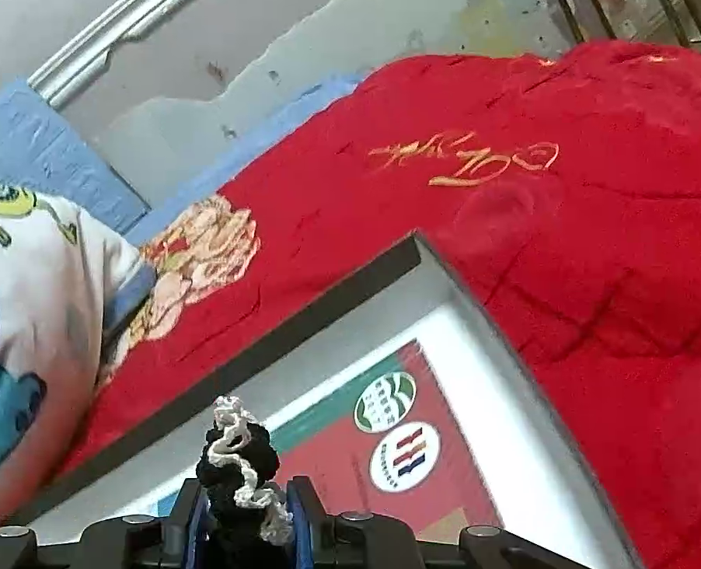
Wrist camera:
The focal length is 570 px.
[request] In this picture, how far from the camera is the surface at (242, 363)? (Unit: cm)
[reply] about 28.0 centimeters
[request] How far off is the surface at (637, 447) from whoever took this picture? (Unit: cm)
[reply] about 16.1 centimeters
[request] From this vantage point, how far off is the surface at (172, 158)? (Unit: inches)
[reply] about 44.4 inches
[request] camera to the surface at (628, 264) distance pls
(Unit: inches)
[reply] about 8.2 inches
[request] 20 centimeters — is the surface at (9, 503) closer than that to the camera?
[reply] no
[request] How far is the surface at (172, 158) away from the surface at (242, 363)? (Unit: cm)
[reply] about 94.9 centimeters
